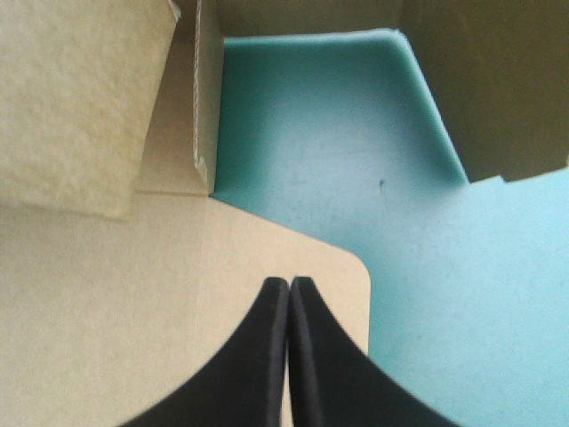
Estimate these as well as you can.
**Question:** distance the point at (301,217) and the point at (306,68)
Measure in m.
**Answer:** 0.094

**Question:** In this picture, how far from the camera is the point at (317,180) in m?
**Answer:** 0.265

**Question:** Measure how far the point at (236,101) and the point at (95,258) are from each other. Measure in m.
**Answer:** 0.132

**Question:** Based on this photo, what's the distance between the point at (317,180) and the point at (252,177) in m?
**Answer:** 0.040

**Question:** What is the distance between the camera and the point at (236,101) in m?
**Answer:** 0.280

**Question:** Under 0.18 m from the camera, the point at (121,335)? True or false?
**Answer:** False

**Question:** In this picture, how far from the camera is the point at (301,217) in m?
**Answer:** 0.264

